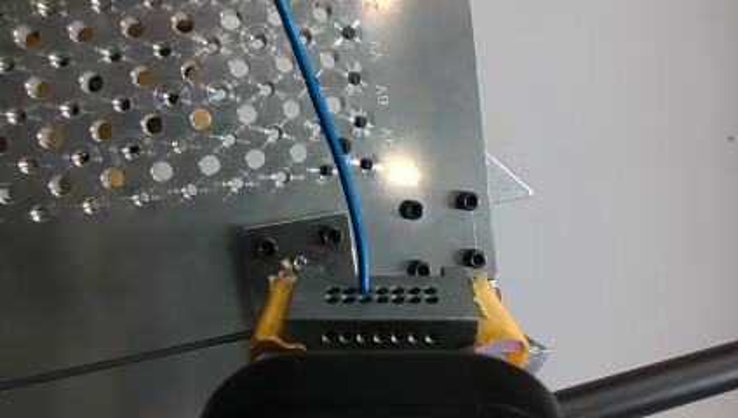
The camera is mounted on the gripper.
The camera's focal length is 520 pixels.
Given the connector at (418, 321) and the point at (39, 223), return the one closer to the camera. the connector at (418, 321)
